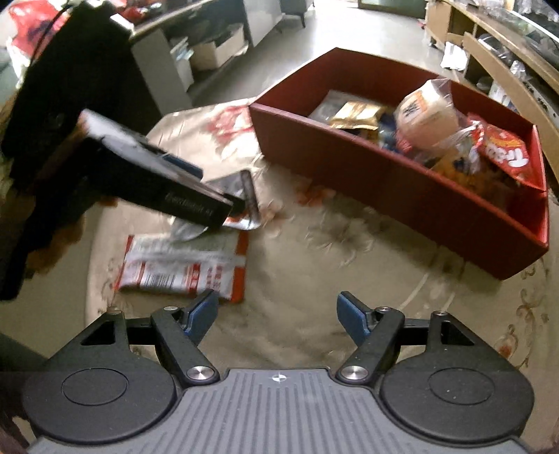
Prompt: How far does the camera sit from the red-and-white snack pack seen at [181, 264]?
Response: Estimated at 21.8 cm.

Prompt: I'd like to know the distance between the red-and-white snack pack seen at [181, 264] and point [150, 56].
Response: Somewhere around 49.9 cm.

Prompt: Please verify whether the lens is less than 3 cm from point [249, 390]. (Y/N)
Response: N

